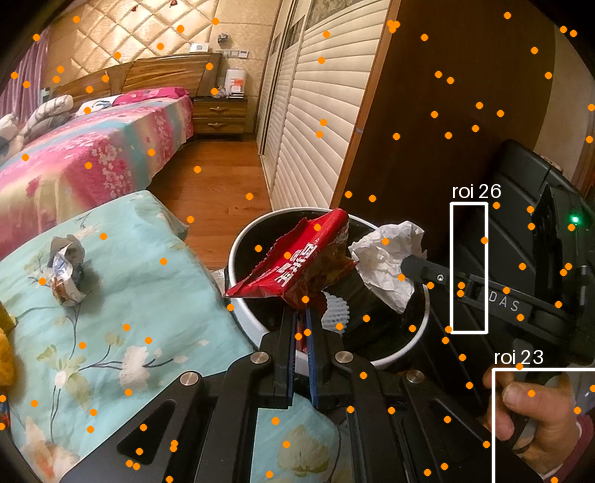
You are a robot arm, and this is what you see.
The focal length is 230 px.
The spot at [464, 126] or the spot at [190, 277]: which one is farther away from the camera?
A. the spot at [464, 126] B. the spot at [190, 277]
A
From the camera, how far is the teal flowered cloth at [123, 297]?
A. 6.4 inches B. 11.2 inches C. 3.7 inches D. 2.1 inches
A
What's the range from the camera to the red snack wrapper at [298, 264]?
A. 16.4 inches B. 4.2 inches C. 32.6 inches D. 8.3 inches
B
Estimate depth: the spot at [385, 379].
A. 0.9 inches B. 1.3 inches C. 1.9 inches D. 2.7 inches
D
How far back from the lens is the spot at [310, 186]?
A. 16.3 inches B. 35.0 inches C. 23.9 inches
C
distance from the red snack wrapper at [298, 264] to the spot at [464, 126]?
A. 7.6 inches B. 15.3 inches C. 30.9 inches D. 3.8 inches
B
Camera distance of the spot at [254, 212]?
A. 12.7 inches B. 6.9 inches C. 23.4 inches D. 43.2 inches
D
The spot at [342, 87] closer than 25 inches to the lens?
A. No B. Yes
B
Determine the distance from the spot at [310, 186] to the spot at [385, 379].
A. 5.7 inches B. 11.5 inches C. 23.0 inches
C
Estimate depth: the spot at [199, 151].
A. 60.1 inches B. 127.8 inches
A
